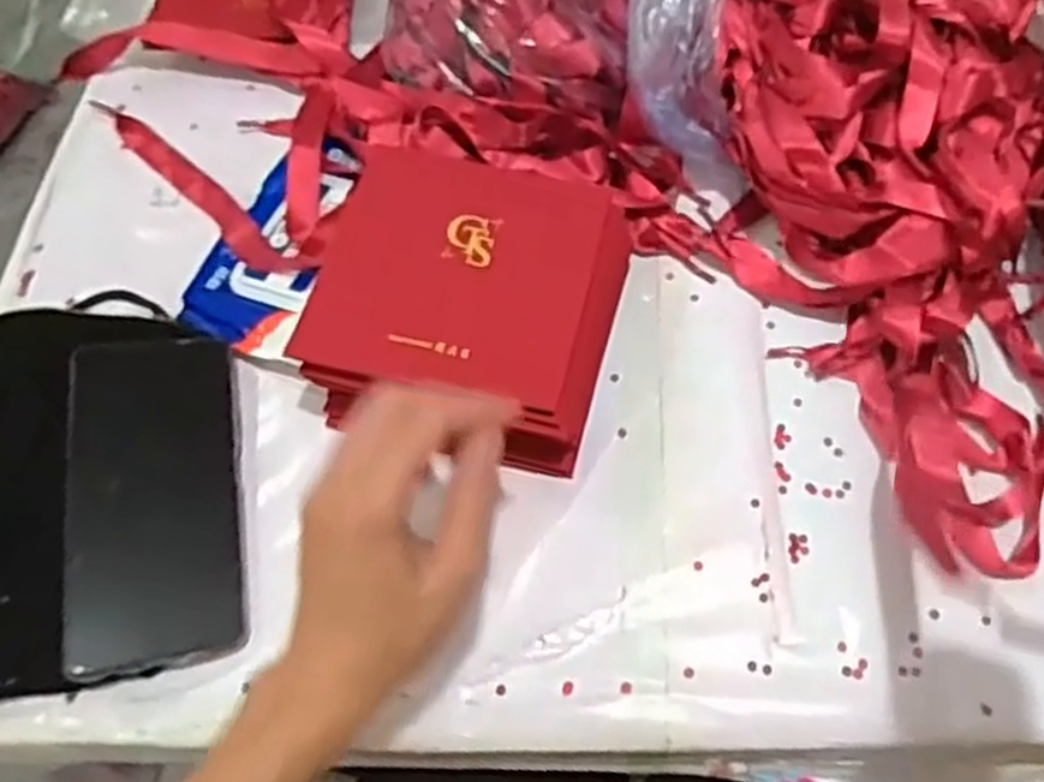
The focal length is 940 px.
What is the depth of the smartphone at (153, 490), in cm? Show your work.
Edges: (151, 341), (151, 672)
True size across the line of sight ≈ 16.6 cm
Apparent size = 672 - 341 = 331 px
Distance from the camera = focal length × true size / apparent size = 940 × 16.6 / 331 = 47.1 cm
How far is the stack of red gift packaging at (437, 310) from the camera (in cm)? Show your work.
Edges: (316, 273), (608, 341)
True size across the line of sight ≈ 16.8 cm
Apparent size = √((608 - 316)² + (341 - 273)²) = 300 px
Distance from the camera = focal length × true size / apparent size = 940 × 16.8 / 300 = 52.6 cm
